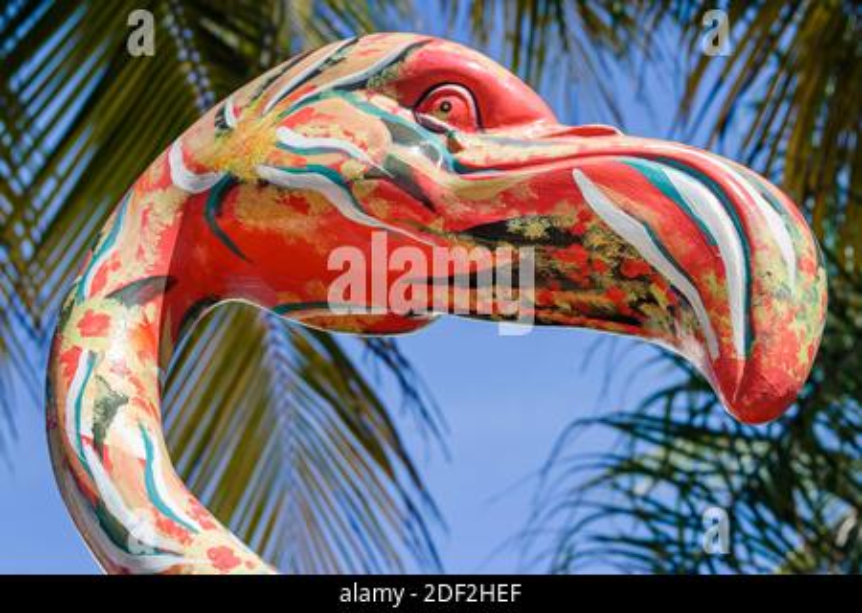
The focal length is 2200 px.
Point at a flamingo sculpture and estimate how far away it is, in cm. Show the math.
Location: (422, 196)
Opposite edges: (60, 322), (784, 196)
Span in the image = √((784 − 60)² + (322 − 196)²) = 735 px
Actual span ≈ 72.0 cm
Distance from the camera = focal length × actual span / span in the image = 2200 × 72.0 / 735 = 215.5 cm
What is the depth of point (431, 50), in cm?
222.1
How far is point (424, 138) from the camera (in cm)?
217.0
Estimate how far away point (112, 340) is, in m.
2.214
